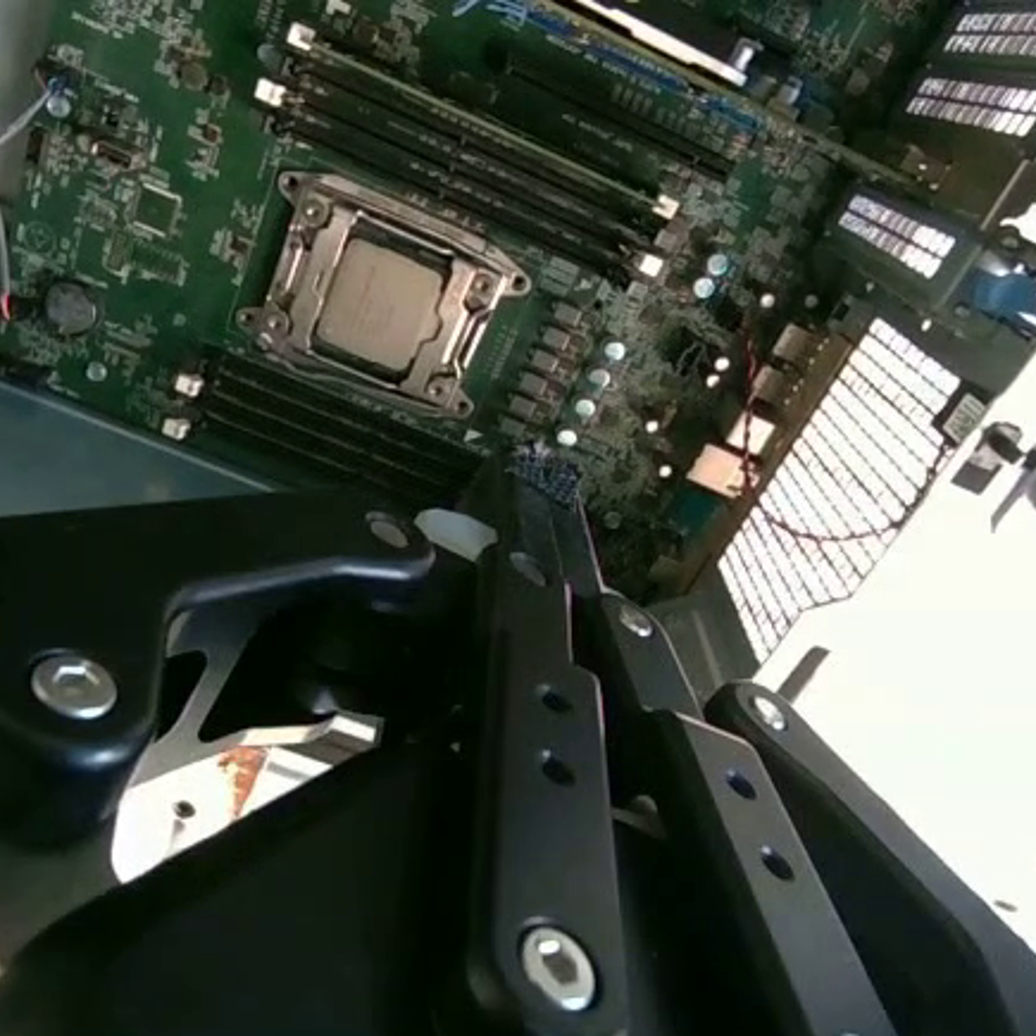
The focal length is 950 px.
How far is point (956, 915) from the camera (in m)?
0.090
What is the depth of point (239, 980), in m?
0.061
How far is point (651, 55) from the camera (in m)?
0.269
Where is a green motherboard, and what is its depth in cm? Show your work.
Position in the image: (339, 239)
Endpoints: (29, 172), (814, 298)
Size in the image = sqrt((814 - 29)^2 + (298 - 172)^2) = 795 px
Physical size ≈ 30.5 cm
Depth = focal length * physical size / size in the image = 950 * 30.5 / 795 = 36.4 cm
